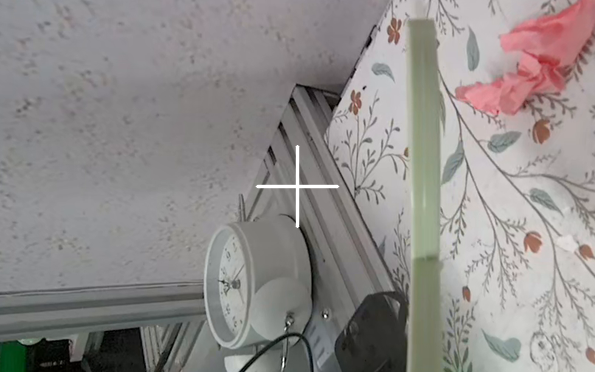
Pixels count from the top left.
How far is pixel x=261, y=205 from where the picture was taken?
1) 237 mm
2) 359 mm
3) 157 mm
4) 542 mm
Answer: 4
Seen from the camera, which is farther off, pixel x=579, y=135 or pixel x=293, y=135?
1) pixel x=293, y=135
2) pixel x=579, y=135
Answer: 1
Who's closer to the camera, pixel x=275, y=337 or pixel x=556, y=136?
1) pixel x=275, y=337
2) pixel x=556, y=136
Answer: 2
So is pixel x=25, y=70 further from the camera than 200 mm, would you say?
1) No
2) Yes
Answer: 2
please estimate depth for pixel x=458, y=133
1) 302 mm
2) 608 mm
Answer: 1
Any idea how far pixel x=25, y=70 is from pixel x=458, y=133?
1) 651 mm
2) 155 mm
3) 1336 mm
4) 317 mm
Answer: 4
